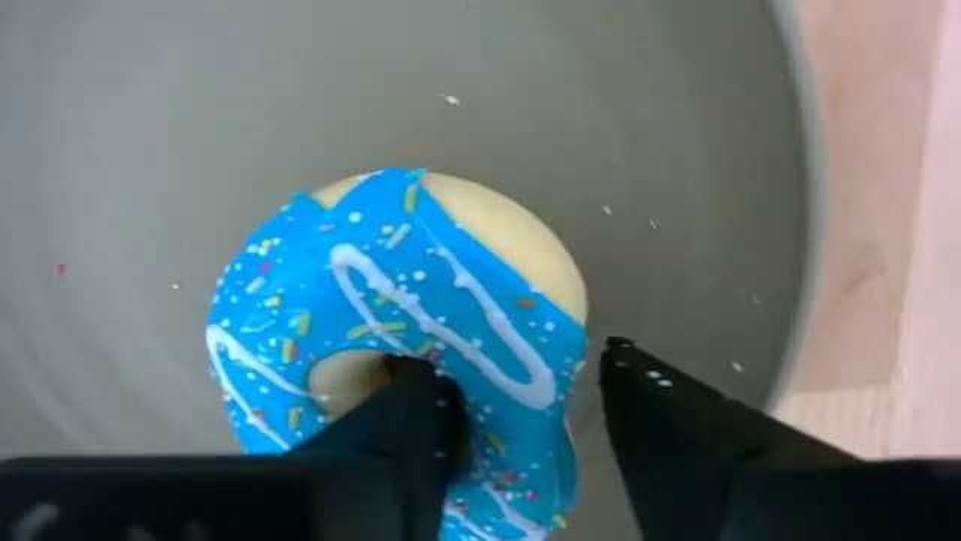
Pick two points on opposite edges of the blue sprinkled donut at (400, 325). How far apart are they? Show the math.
Real span: about 6.8 cm
Opposite edges: (205, 338), (580, 364)
Span in the image = sqrt((580 - 205)^2 + (364 - 338)^2) = 376 px
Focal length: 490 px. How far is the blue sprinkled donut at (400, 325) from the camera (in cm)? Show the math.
Depth = focal length * real span / span in the image = 490 * 6.8 / 376 = 8.9 cm
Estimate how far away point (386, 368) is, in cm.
8.9
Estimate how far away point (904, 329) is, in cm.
11.4
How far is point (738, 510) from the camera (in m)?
0.06
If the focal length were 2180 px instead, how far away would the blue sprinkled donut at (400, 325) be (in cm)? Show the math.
Depth = focal length * real span / span in the image = 2180 * 6.8 / 376 = 39.4 cm
